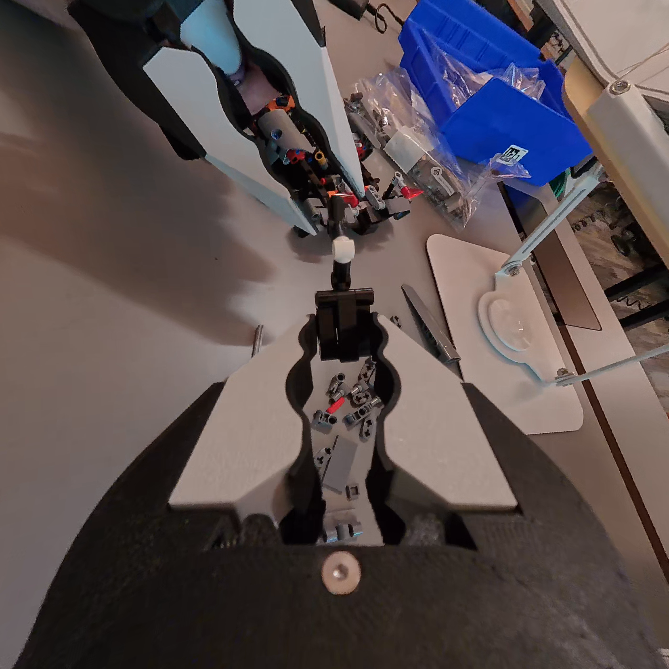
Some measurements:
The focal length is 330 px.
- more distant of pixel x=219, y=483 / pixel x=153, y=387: pixel x=153, y=387
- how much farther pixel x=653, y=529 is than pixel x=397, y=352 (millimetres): 208
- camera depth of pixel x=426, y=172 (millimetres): 392
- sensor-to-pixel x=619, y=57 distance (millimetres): 242
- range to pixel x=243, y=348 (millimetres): 218
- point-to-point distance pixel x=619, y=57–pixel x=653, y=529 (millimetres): 426
